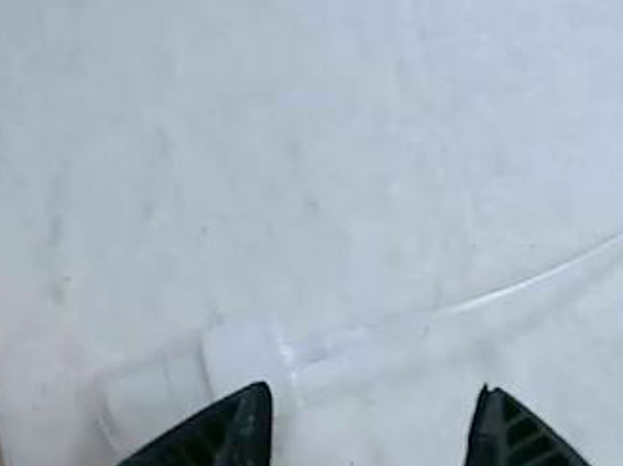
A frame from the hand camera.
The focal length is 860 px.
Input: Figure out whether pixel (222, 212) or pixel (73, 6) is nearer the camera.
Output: pixel (222, 212)
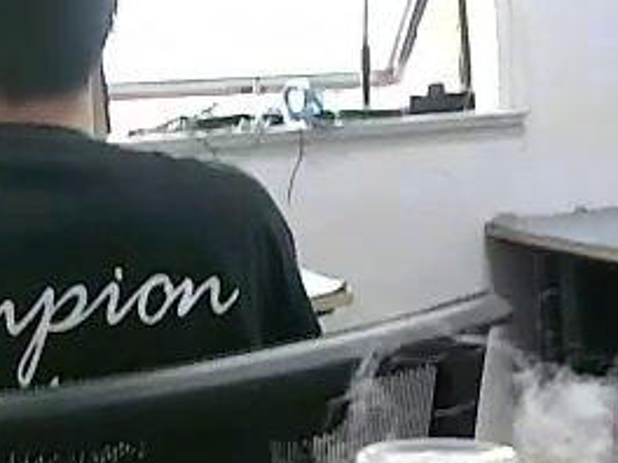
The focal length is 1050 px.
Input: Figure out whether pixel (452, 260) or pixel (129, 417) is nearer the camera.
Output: pixel (129, 417)
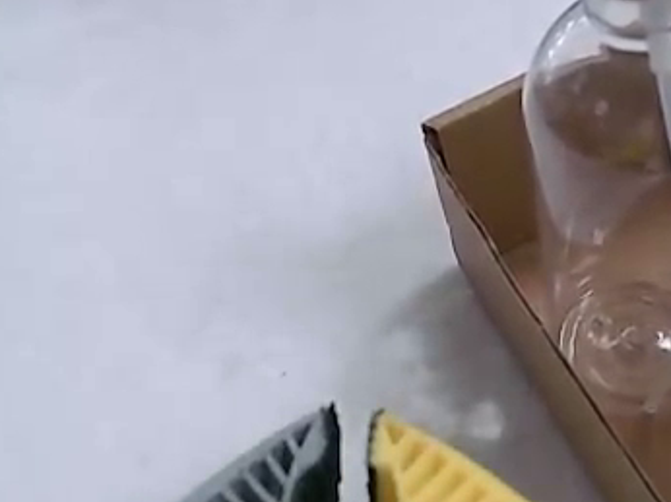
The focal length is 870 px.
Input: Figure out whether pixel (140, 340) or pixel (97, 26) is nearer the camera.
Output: pixel (140, 340)
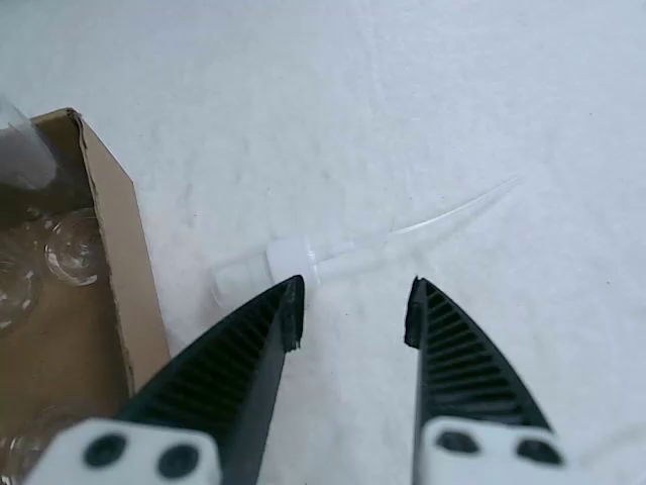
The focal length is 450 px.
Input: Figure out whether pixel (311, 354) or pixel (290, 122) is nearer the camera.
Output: pixel (311, 354)
